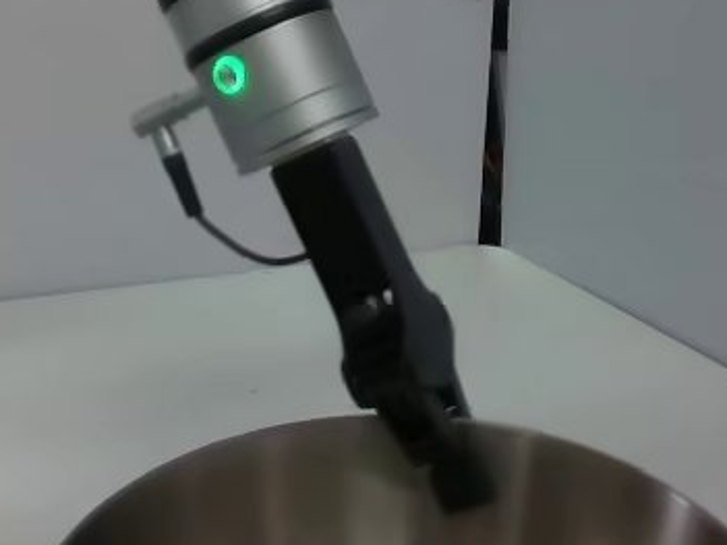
> How much distance separates the camera from the spot at pixel (516,121)? In metres, please. No need to be exact.
0.96m
> Can you tell how far the spot at pixel (435,27) is from the camera? In metres, please. No need to be exact.
0.92m
> For this image, determine the depth of the spot at pixel (458,27). In metres, please. No need to be exact.
0.93m
> closest to cam between the spot at pixel (349,13) and the spot at pixel (525,392)?
the spot at pixel (525,392)
> Give the depth of the spot at pixel (547,374) relative to the camera. In metres, please. No need to be exact.
0.76m
> The spot at pixel (272,199) — depth? In metres, please. No need to be exact.
0.92m
> How far is it from the spot at pixel (458,27) over to the spot at pixel (349,13)? In metres, please. No need to be exact.
0.09m
> How far apart are the spot at pixel (272,199) and the spot at pixel (516,121) in real space, point to point? In metres, please. No need to be exact.
0.20m
